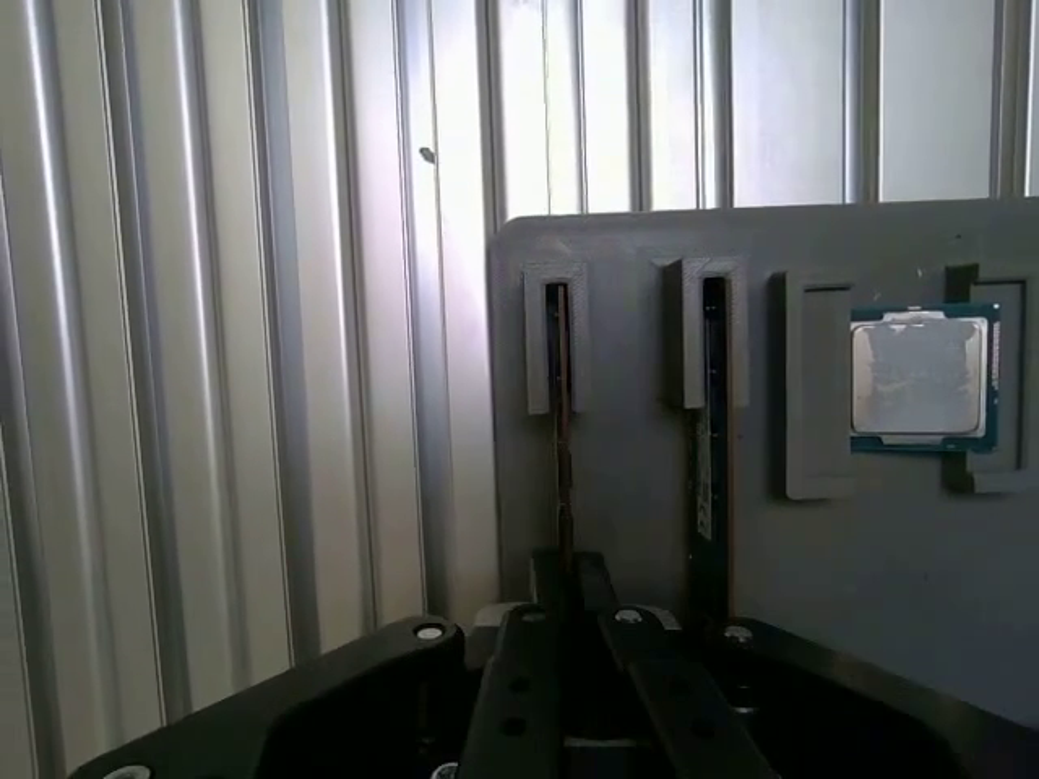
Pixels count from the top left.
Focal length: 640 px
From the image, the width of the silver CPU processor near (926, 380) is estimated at 3 centimetres.
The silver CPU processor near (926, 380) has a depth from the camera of 16 centimetres.
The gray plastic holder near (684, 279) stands 3 centimetres high.
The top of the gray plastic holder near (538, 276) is 2 centimetres above the work surface.
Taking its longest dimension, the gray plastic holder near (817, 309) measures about 6 centimetres.
